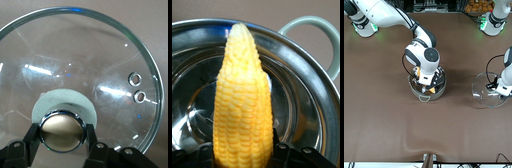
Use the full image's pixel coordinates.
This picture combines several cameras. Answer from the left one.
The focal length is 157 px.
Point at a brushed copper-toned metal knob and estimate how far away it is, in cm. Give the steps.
Position in the image: (61, 131)
Opposite edges: (39, 131), (86, 131)
Size in the image = 86 - 39 = 47 px
True size ≈ 4.3 cm
Depth = focal length * true size / size in the image = 157 * 4.3 / 47 = 14.4 cm
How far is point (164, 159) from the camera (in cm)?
31.7
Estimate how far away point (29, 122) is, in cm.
26.3
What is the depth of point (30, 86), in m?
0.250
